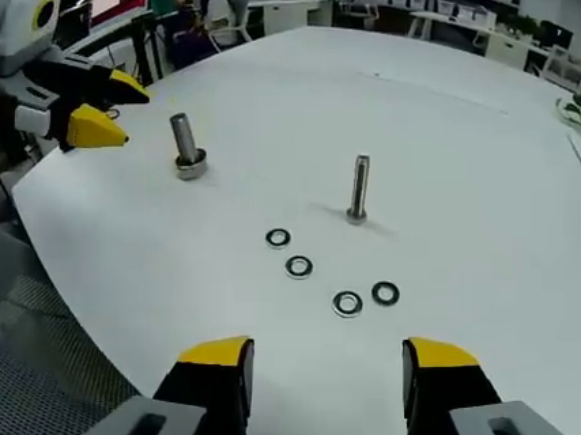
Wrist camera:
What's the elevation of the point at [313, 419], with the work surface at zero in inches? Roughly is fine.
0 in

